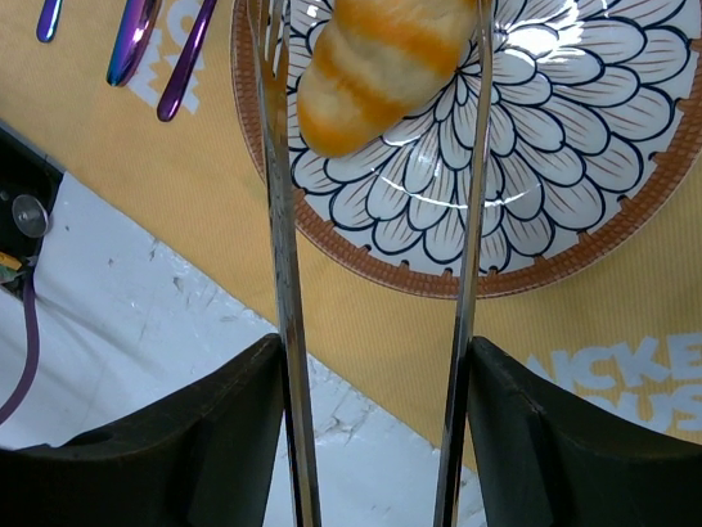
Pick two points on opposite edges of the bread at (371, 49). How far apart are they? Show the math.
Physical size ≈ 5.8 cm
Opposite edges: (322, 29), (446, 81)
Size in the image = √((446 - 322)² + (81 - 29)²) = 134 px
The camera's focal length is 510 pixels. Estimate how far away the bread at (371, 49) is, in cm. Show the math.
Depth = focal length × physical size / size in the image = 510 × 5.8 / 134 = 22.1 cm
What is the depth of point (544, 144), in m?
0.230
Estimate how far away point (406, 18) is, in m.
0.195
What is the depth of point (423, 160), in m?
0.248
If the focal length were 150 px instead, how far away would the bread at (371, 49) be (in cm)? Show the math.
Depth = focal length × physical size / size in the image = 150 × 5.8 / 134 = 6.5 cm
